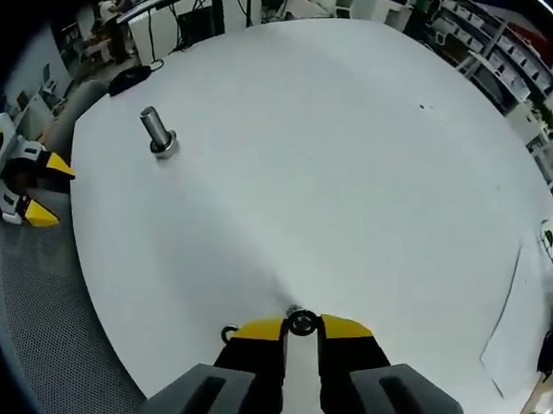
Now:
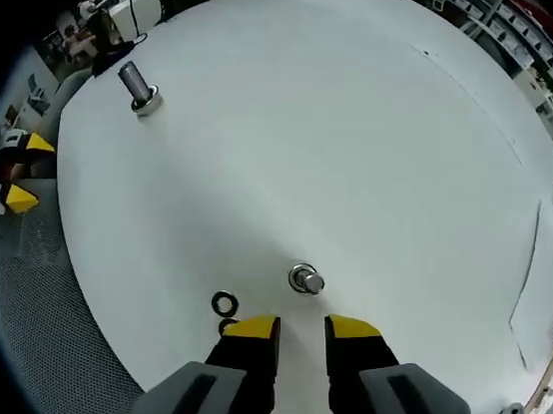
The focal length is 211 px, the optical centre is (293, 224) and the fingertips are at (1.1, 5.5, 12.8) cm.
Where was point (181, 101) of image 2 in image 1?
[196, 145]
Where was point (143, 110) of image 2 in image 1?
[161, 153]
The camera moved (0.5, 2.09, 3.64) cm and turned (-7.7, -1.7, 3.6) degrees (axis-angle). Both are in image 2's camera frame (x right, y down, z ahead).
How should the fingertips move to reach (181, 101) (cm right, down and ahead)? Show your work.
Match in image 1: (196, 145)
Lens distortion: too large to triangulate
Depth: about 17.3 cm
Right of the camera: about -11.9 cm
Down from the camera: about -13.2 cm
From the fingertips = (right, down, depth) - fingertips = (-11.9, -13.2, 17.3) - (1.1, 5.5, 12.8) = (-13.0, -18.7, 4.5) cm
If I closed now, would that point be between the fingertips? no
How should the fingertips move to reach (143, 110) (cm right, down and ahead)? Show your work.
Match in image 1: (161, 153)
Lens distortion: too large to triangulate
Depth: about 15.7 cm
Right of the camera: about -16.0 cm
Down from the camera: about -12.2 cm
From the fingertips = (right, down, depth) - fingertips = (-16.0, -12.2, 15.7) - (1.1, 5.5, 12.8) = (-17.1, -17.7, 2.9) cm
If I closed now, would that point be between the fingertips? no
